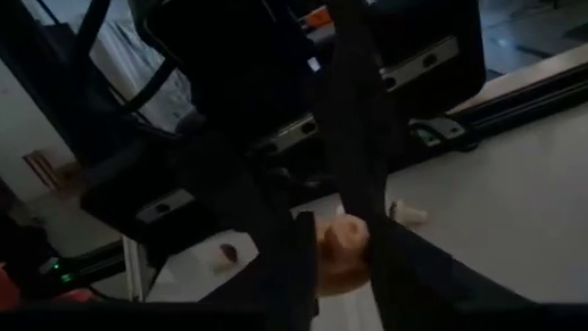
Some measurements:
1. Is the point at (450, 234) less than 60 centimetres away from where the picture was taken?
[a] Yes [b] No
a
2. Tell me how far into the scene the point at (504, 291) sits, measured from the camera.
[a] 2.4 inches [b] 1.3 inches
a
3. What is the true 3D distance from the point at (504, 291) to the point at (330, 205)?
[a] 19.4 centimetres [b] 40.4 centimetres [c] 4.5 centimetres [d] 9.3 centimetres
b
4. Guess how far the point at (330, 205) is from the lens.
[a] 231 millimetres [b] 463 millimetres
b
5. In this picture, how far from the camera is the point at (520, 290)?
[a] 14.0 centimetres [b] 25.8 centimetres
b
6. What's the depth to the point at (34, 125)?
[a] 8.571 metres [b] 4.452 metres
b
